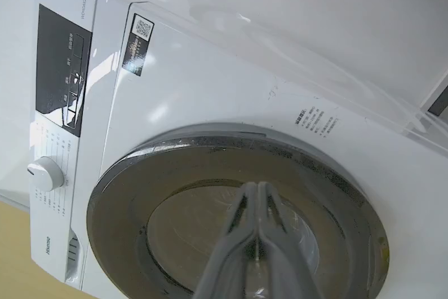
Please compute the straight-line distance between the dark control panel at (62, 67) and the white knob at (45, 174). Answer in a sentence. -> Measured point to point, the dark control panel at (62, 67) and the white knob at (45, 174) are 17.6 cm apart.
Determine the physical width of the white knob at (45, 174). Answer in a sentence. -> To fit around the white knob at (45, 174), the fingers should spread 5.1 cm.
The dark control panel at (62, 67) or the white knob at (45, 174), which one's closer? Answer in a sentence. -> In the comparison between the white knob at (45, 174) and the dark control panel at (62, 67), the closer to the camera is the dark control panel.
